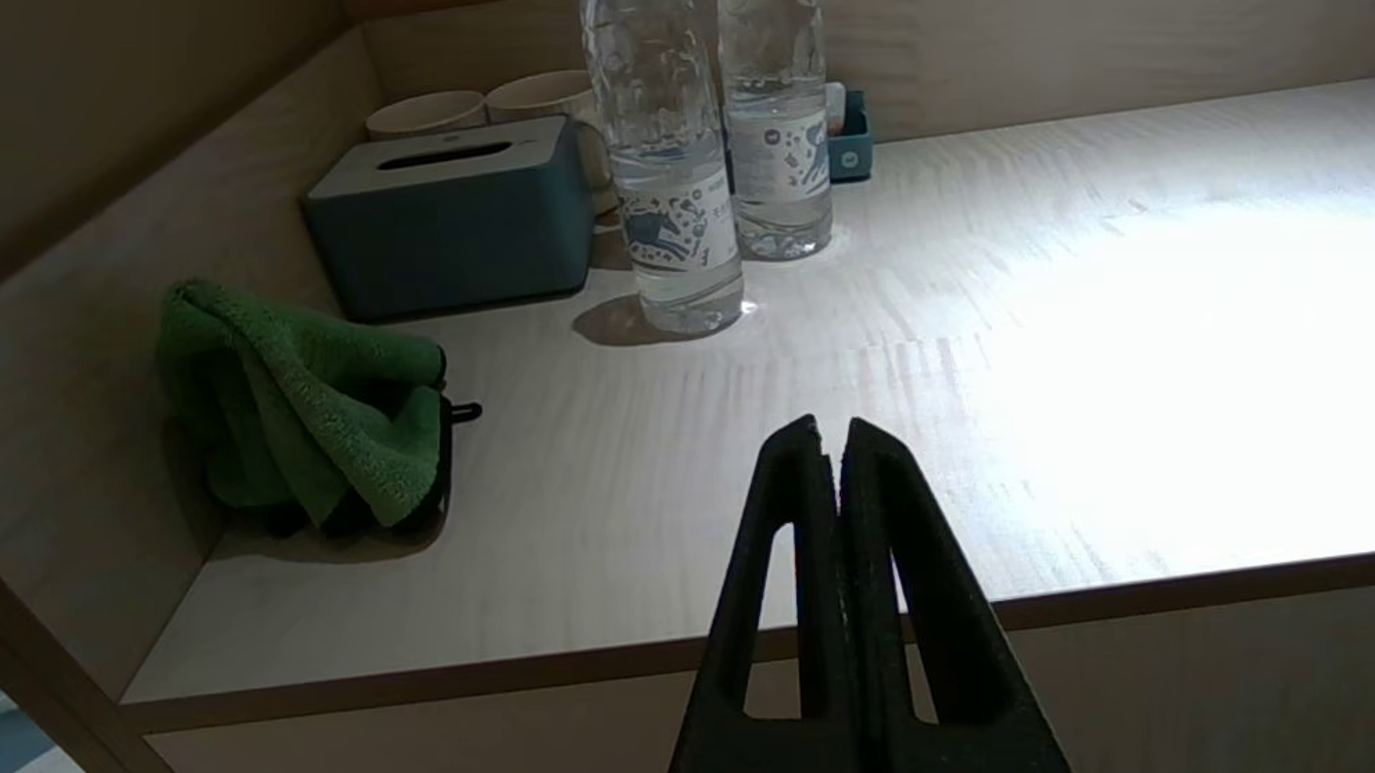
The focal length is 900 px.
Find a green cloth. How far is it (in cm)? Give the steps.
Pixel: (300, 390)
Edge pixels: (160, 378), (440, 453)
Span in pixels = sqrt((440 - 160)^2 + (453 - 378)^2) = 290 px
Actual span ≈ 12.8 cm
Depth = focal length * actual span / span in pixels = 900 * 12.8 / 290 = 39.7 cm
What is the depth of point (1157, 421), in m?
0.43
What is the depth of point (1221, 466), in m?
0.40
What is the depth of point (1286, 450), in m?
0.40
